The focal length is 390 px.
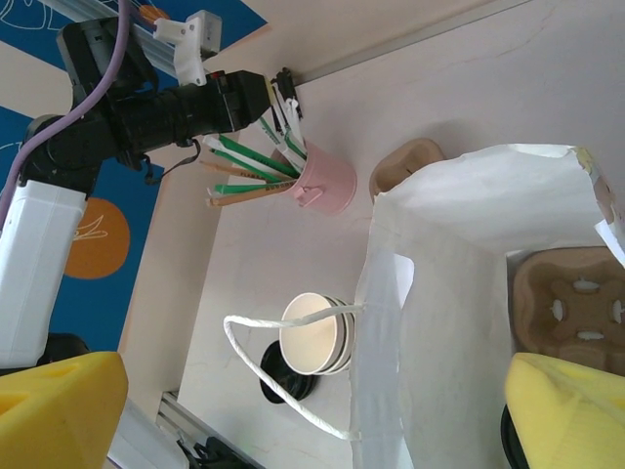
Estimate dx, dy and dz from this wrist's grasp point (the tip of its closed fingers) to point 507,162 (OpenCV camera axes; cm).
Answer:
(10.3, -7.2, 10.8)

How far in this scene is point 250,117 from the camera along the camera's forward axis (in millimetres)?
455

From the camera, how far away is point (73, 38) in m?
0.340

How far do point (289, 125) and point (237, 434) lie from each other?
52.5 centimetres

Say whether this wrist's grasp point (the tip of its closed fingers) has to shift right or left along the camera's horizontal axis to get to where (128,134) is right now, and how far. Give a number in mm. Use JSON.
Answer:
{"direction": "left", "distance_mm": 179}

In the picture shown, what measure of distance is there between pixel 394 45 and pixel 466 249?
458mm

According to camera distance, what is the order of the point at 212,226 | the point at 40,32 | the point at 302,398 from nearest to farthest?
the point at 302,398 < the point at 40,32 < the point at 212,226

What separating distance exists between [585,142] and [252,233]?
22.38 inches

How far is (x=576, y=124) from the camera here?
41.6 centimetres

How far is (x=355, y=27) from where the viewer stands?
2.164 ft

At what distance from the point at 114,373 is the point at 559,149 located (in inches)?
7.85

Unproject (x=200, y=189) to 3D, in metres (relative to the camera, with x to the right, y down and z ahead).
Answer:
(-0.262, -0.108, 0.915)

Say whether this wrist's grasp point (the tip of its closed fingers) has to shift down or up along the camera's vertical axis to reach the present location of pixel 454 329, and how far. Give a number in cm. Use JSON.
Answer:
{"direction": "down", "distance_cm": 4.4}

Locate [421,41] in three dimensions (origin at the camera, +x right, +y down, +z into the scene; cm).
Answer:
(17.4, -30.4, 60.0)

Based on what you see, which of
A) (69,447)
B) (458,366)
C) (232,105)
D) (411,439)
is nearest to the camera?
(69,447)

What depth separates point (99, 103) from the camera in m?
0.352

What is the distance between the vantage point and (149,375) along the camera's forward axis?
2.764ft

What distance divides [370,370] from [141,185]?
2.397ft

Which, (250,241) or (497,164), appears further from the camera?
(250,241)

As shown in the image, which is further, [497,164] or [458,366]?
[458,366]

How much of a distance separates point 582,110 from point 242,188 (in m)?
0.420

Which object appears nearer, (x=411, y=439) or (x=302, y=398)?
(x=411, y=439)

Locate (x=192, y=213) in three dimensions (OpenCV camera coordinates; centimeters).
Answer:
(-27.7, -5.0, 90.3)

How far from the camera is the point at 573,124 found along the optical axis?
1.371 feet

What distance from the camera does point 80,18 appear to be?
71.7 centimetres

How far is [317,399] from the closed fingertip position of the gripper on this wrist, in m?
0.515

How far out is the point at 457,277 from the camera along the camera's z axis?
12.51 inches
